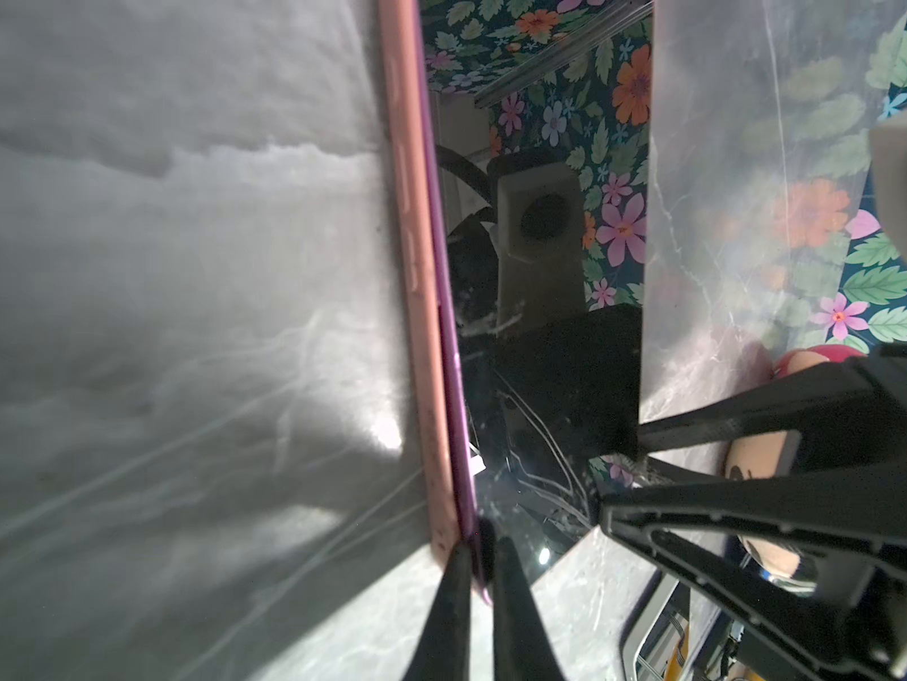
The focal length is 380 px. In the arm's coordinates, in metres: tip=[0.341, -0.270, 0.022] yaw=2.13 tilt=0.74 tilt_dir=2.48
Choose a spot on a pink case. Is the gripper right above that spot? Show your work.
Pink case: at (416, 248)
Where the gripper would land: (457, 541)
Error right in the picture ≈ -0.011 m
Error up in the picture ≈ 0.071 m
Picture right, in the arm's axes = (cos(yaw), sin(yaw)) = (cos(2.13), sin(2.13)) = (-0.531, 0.848)
Picture up, in the arm's axes = (-sin(yaw), cos(yaw)) = (-0.848, -0.531)
Move = error right × picture right + error up × picture up = -0.011 × (-0.531, 0.848) + 0.071 × (-0.848, -0.531) = (-0.054, -0.047) m
Goal = tip + move = (0.341, -0.270) + (-0.054, -0.047) = (0.287, -0.317) m
Length of the move = √((-0.054)² + (-0.047)²) = 0.072 m
Lined up (within 0.02 m)? 0.072 ≥ 0.02, so no
